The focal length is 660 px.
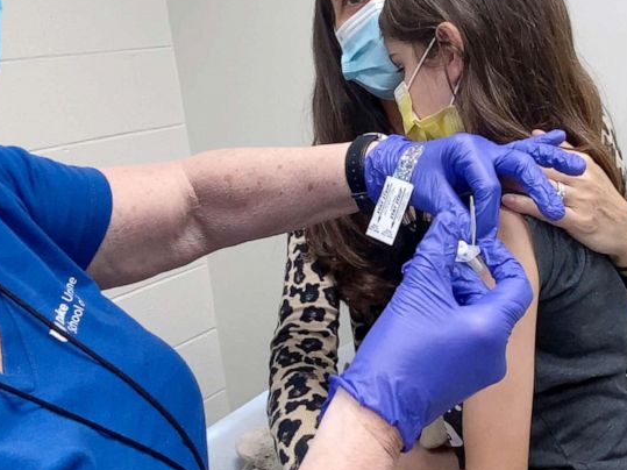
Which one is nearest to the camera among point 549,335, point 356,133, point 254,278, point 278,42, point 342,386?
point 342,386

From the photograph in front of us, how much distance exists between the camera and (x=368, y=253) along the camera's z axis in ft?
4.64

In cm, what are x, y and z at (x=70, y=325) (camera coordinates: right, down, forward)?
(-27, 10, 77)

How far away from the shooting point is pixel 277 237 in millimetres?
2329

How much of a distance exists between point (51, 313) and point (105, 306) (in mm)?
97

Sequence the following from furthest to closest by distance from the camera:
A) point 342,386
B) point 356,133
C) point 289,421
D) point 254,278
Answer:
point 254,278 → point 356,133 → point 289,421 → point 342,386

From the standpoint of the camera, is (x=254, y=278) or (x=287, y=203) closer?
(x=287, y=203)

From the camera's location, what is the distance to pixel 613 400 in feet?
3.50

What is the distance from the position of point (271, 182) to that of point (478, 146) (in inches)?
12.9

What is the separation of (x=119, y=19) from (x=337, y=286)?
1.36m

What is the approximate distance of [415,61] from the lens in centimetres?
117

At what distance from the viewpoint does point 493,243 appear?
84 centimetres

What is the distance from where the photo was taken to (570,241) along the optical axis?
103cm

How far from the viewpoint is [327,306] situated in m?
1.46

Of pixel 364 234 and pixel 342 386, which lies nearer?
pixel 342 386

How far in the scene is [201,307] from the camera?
2.66 m

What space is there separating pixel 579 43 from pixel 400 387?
117cm

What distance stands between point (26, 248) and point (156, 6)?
1781 millimetres

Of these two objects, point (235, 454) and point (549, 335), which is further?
point (235, 454)

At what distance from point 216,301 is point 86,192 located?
69.6 inches

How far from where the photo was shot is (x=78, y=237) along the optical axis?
94 centimetres

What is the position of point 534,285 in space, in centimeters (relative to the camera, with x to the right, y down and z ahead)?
(33, 7, 96)

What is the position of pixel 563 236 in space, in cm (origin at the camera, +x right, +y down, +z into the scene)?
(40, 0, 102)
